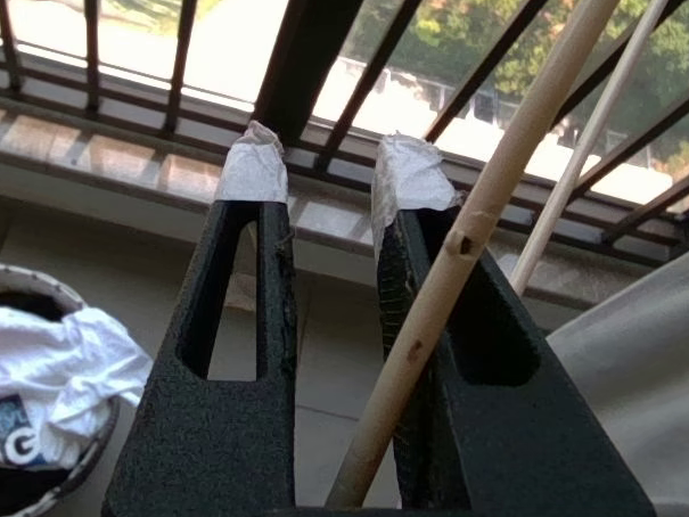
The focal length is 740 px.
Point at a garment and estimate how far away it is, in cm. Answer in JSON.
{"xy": [68, 361], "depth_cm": 98.3}
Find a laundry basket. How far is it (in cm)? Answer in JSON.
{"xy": [14, 492], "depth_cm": 94.7}
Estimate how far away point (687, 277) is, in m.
0.539
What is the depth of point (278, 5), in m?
0.988
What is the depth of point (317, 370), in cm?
139.3
